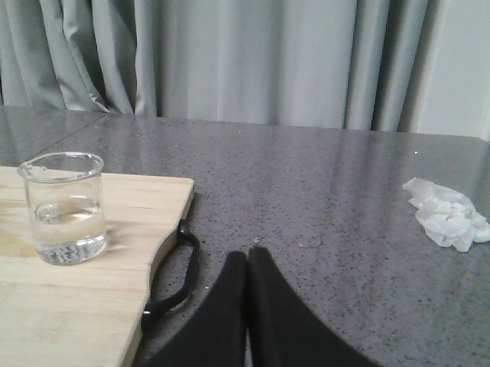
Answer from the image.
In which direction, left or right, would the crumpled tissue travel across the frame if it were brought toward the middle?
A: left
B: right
A
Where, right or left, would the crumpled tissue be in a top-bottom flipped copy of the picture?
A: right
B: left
A
